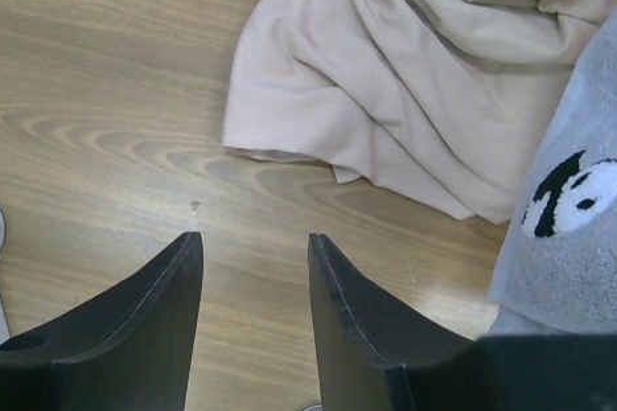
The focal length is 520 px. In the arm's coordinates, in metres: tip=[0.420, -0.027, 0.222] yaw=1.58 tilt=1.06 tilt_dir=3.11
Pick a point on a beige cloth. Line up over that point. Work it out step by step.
Beige cloth: pixel (408, 52)
Spot straight below the gripper: (243, 264)
Error right in the picture ≈ 0.108 m
Error up in the picture ≈ 0.139 m
Picture right, in the arm's axes = (cos(yaw), sin(yaw)) = (cos(1.58), sin(1.58)) = (-0.009, 1.000)
Picture up, in the arm's axes = (-sin(yaw), cos(yaw)) = (-1.000, -0.009)
Move = error right × picture right + error up × picture up = 0.108 × (-0.009, 1.000) + 0.139 × (-1.000, -0.009) = (-0.140, 0.107) m
Goal = tip + move = (0.420, -0.027) + (-0.140, 0.107) = (0.280, 0.080) m
Length of the move = √((-0.140)² + 0.107²) = 0.176 m
Already lined up (within 0.02 m)? 0.176 ≥ 0.02, so no
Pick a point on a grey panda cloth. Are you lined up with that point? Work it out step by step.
Grey panda cloth: pixel (596, 259)
Spot straight below the gripper: (243, 264)
Error right in the picture ≈ 0.123 m
Error up in the picture ≈ -0.003 m
Picture right, in the arm's axes = (cos(yaw), sin(yaw)) = (cos(1.58), sin(1.58)) = (-0.009, 1.000)
Picture up, in the arm's axes = (-sin(yaw), cos(yaw)) = (-1.000, -0.009)
Move = error right × picture right + error up × picture up = 0.123 × (-0.009, 1.000) + (-0.003) × (-1.000, -0.009) = (0.002, 0.123) m
Goal = tip + move = (0.420, -0.027) + (0.002, 0.123) = (0.422, 0.096) m
Length of the move = √(0.002² + 0.123²) = 0.123 m
Lined up (within 0.02 m)? 0.123 ≥ 0.02, so no
